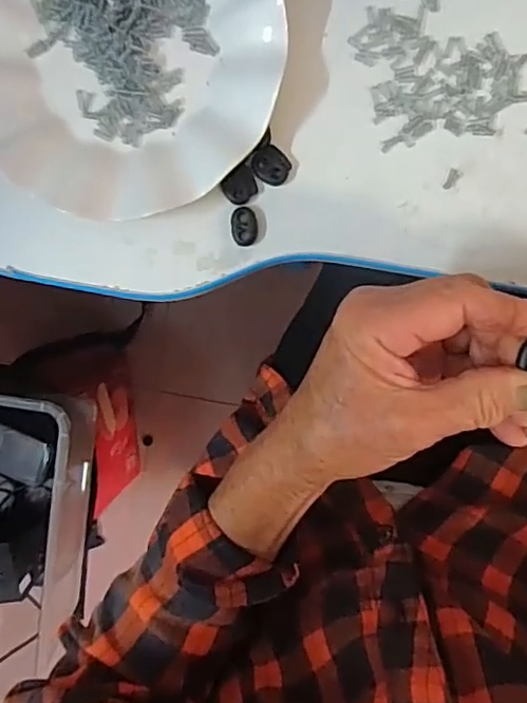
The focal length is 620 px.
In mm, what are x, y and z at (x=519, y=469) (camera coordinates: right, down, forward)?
(182, 84, 436)

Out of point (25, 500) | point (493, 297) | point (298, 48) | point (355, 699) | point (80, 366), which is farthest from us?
point (80, 366)

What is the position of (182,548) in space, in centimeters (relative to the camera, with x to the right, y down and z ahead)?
(-4.2, 10.1, 32.0)

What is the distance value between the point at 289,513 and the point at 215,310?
0.773 m

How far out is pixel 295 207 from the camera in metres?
0.350

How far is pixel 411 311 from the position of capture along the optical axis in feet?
0.800

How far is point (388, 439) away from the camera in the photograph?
0.841ft

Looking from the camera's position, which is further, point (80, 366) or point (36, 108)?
point (80, 366)

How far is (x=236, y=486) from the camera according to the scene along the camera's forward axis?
306 mm

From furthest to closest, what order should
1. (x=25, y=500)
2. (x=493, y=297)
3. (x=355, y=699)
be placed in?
(x=25, y=500) → (x=355, y=699) → (x=493, y=297)

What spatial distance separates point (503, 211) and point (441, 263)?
0.044 m

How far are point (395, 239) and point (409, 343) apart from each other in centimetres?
11.7

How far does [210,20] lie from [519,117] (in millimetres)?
178

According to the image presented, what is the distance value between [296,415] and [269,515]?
63mm

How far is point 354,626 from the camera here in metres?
0.335

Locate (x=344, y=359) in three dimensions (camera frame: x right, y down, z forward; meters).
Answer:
(0.034, 0.003, 0.253)

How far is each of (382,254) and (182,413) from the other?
2.588ft

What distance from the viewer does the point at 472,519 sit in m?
0.399

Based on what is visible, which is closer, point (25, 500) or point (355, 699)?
point (355, 699)

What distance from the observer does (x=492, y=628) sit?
0.334 metres

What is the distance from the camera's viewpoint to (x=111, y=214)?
34.3 centimetres

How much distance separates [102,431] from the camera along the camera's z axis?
93.5 cm

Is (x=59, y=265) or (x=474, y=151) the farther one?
(x=59, y=265)
